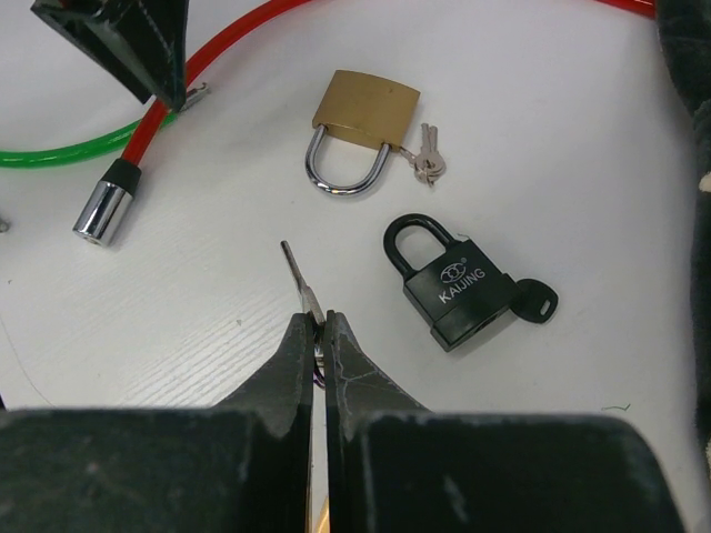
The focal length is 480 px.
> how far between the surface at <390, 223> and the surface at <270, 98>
14.1 cm
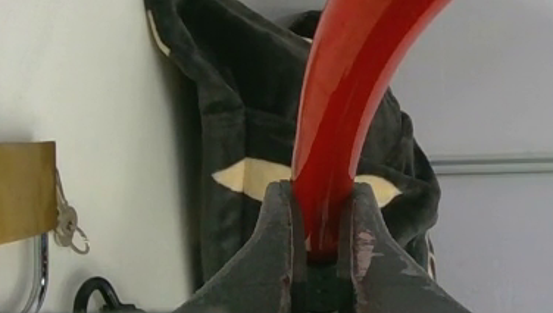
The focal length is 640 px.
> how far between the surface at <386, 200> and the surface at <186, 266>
19.2 cm
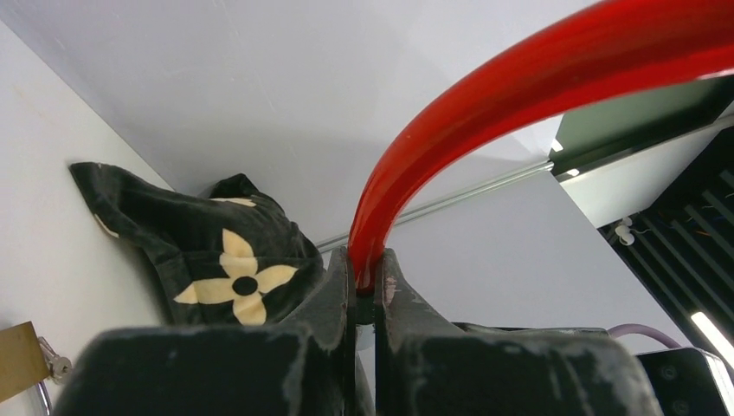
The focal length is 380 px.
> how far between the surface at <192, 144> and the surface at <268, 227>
22.8 cm
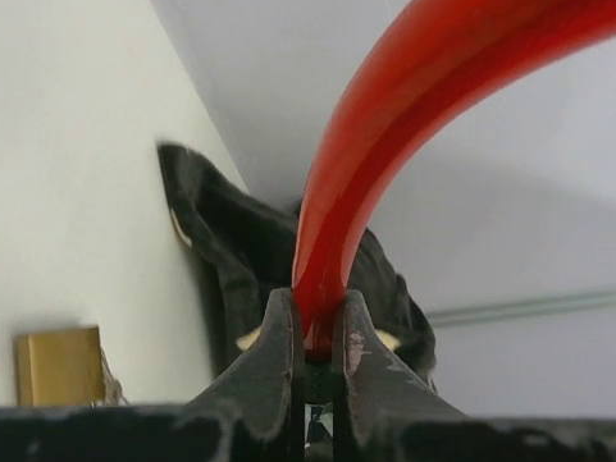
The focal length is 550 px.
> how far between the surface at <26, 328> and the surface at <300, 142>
48.4 cm
